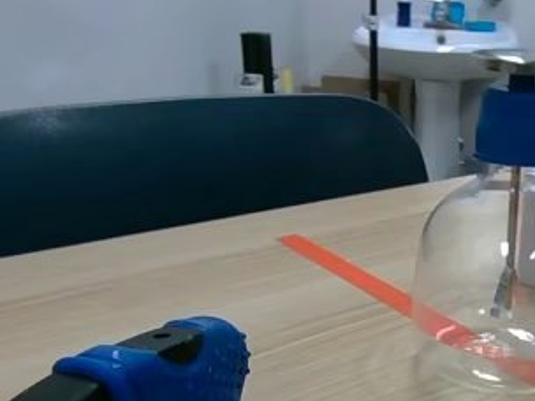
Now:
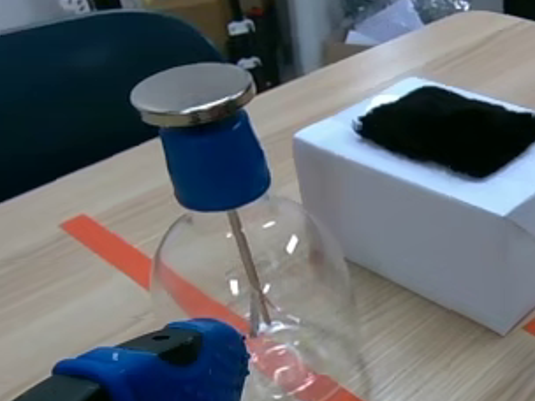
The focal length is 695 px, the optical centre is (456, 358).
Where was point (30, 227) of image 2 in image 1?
[250, 236]
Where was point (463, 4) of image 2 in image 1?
out of view
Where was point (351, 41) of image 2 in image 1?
hidden
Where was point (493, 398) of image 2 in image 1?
out of view
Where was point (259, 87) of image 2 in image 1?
hidden
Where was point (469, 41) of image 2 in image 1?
out of view
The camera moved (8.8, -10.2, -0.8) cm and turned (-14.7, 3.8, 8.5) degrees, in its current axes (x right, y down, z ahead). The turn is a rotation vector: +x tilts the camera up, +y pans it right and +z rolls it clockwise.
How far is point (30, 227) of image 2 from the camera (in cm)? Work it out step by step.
Same point in image 1: (250, 236)
Lens distortion: too large to triangulate
Depth by eye ≈ 48.1 cm
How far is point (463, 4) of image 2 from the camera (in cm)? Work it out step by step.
Same point in image 1: out of view, so can't triangulate
Depth by eye ≈ 224.4 cm
